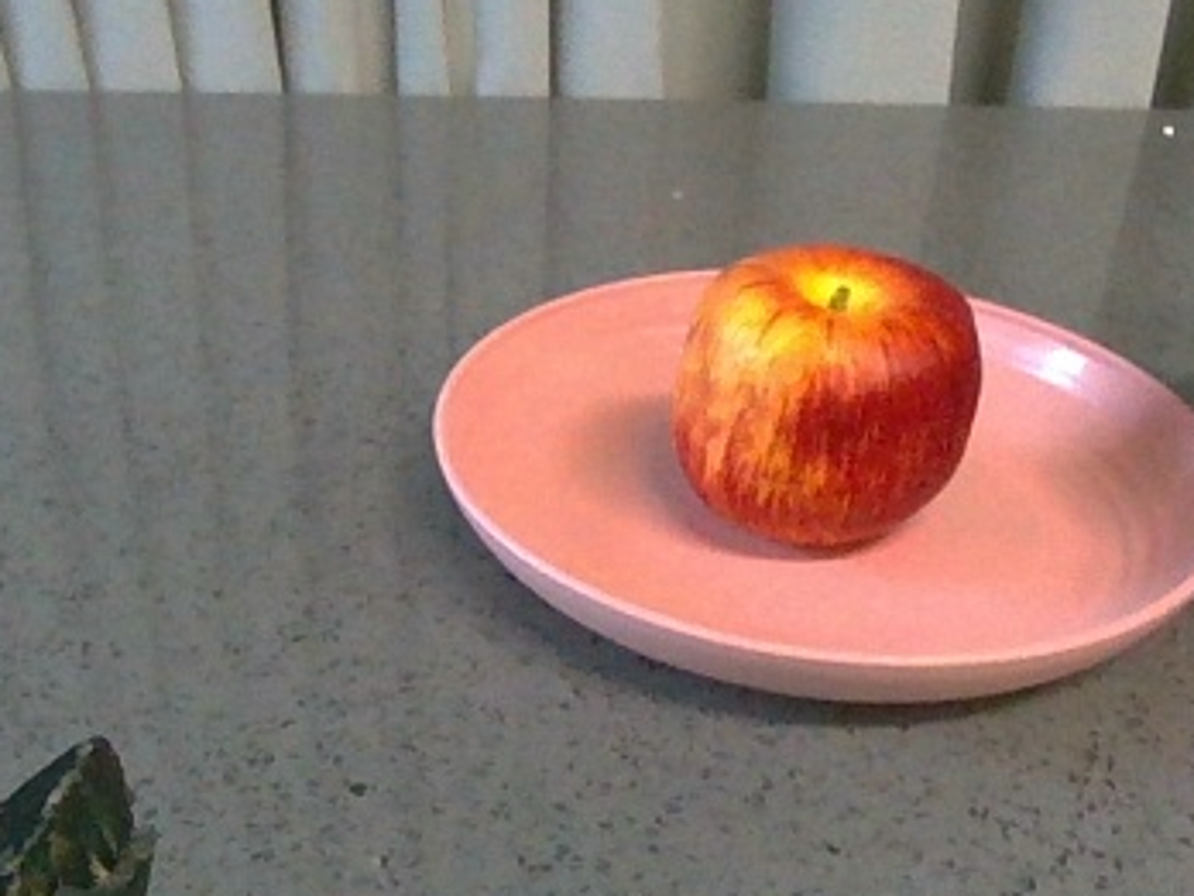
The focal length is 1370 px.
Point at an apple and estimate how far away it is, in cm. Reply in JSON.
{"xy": [825, 393], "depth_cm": 29.3}
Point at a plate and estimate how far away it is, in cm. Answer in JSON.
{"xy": [1041, 592], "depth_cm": 31.9}
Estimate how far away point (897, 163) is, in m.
0.643
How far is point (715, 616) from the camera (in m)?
0.309
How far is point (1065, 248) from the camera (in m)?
0.543
